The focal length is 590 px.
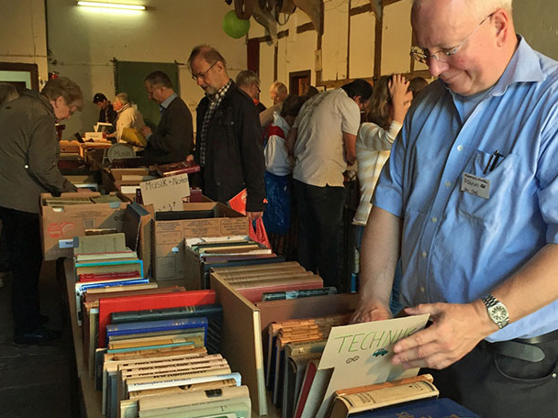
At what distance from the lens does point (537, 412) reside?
1329mm

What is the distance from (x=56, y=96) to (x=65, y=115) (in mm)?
135

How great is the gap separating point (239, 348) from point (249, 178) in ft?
7.06

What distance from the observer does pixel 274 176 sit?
4.83 m

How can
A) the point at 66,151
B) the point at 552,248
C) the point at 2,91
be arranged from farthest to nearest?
1. the point at 66,151
2. the point at 2,91
3. the point at 552,248

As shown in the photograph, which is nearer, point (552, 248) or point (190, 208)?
point (552, 248)

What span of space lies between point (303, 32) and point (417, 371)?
8822 millimetres

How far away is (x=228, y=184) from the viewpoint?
3626 millimetres

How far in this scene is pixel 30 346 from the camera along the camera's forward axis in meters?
3.83

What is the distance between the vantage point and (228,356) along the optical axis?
1.61 meters

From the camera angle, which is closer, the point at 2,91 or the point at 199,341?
the point at 199,341

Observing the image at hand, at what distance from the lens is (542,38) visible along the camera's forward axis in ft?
15.3

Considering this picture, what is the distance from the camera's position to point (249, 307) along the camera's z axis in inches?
55.1

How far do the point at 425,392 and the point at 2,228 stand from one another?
12.6ft

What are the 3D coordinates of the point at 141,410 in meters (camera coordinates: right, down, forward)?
(-0.24, 0.36, 1.07)

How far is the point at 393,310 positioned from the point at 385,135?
3.15 ft

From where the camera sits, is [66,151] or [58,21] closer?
[66,151]

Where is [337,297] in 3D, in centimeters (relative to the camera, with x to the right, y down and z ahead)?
(16, 24, 158)

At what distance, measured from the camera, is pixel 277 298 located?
1.58 meters

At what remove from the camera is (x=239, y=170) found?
3642mm

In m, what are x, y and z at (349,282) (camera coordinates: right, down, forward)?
(0.55, 0.58, 4.62)

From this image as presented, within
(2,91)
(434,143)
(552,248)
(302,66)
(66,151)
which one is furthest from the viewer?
(302,66)

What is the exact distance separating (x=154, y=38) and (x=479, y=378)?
1135cm
